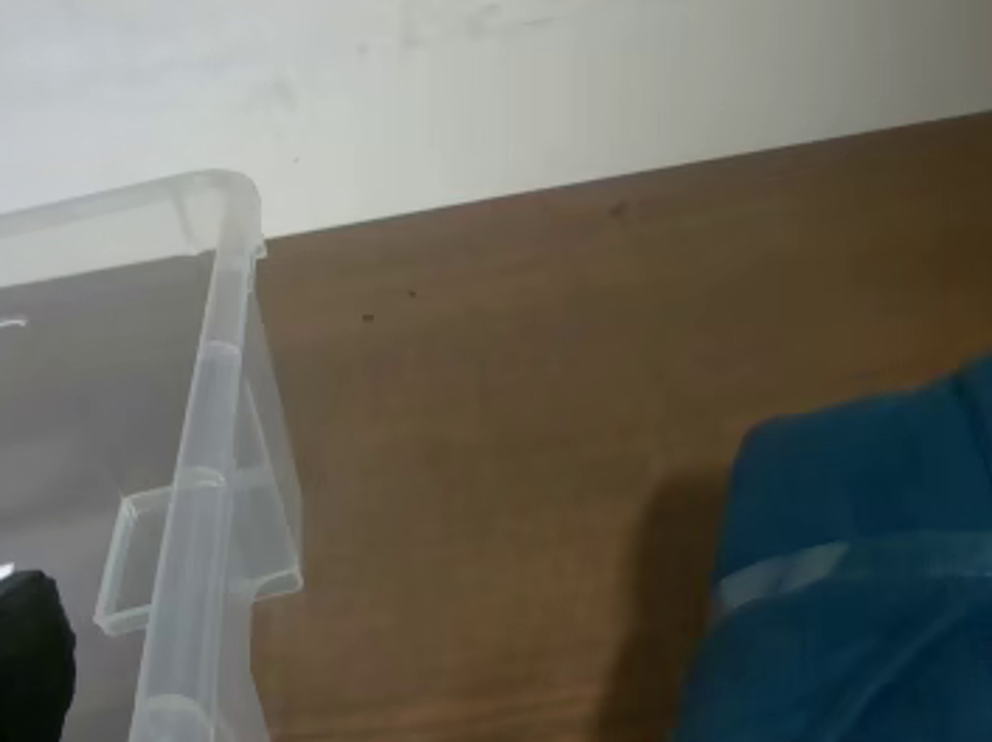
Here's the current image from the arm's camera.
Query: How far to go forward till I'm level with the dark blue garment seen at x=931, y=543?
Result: 106 millimeters
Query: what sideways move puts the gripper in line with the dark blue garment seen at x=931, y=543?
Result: right: 105 millimeters
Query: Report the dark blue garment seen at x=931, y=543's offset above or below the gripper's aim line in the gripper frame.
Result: down: 79 millimeters
